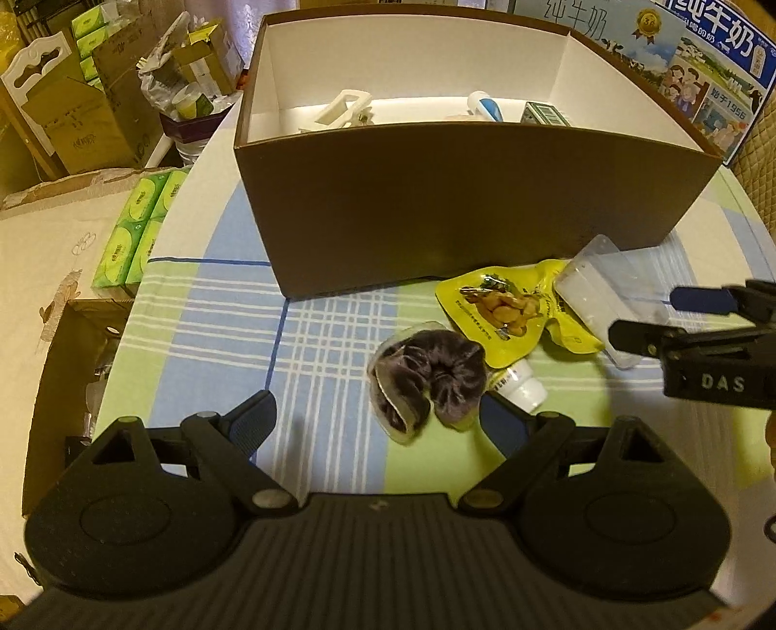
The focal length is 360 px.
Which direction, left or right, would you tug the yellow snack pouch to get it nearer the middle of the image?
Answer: Left.
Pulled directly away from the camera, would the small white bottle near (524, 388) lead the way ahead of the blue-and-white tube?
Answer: No.
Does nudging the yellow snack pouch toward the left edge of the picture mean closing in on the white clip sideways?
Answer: Yes.
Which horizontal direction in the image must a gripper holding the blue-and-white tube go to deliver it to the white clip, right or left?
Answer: Left.
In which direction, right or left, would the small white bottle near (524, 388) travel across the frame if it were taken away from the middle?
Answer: Right.
